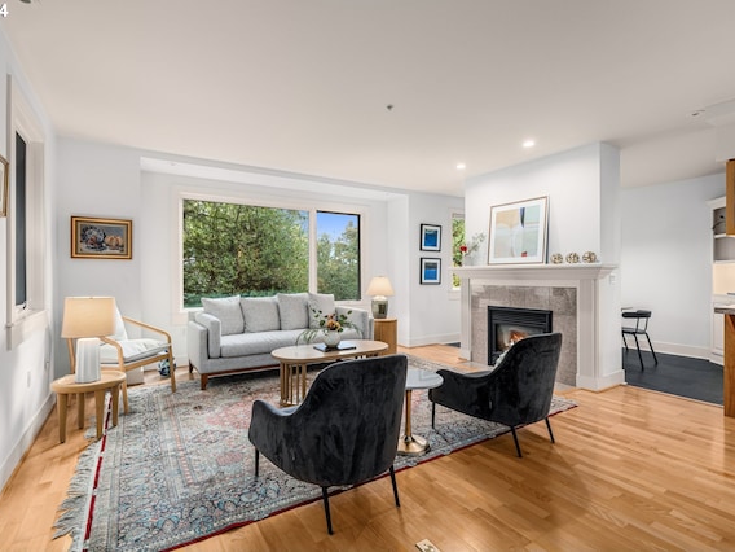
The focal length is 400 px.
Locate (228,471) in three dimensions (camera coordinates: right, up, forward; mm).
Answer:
(-860, -1203, 2464)

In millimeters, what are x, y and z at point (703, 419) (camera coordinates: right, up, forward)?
(2853, -1215, 3431)

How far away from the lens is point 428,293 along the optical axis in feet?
22.9

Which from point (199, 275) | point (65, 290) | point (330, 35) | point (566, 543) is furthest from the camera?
point (199, 275)

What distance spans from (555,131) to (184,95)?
3419 mm

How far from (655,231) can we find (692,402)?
3382 mm

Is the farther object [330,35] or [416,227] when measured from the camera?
[416,227]

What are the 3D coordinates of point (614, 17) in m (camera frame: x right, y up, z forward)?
(1.35, 1.42, 2.21)

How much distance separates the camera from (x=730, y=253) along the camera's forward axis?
5.64 meters

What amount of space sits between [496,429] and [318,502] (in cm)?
165

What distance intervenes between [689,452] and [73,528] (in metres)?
3.75

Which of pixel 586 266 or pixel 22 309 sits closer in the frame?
pixel 22 309

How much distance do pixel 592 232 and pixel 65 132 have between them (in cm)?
557

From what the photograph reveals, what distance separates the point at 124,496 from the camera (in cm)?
218

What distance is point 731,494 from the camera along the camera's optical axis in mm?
2263

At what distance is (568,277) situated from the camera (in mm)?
4464

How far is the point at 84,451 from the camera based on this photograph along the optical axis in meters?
2.74

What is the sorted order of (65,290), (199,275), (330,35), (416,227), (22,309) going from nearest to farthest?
1. (330,35)
2. (22,309)
3. (65,290)
4. (199,275)
5. (416,227)

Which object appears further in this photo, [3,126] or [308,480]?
[3,126]

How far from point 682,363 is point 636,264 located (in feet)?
5.65

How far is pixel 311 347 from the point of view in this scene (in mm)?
3942

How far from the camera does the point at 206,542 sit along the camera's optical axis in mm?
1819

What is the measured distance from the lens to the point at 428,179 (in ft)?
19.7
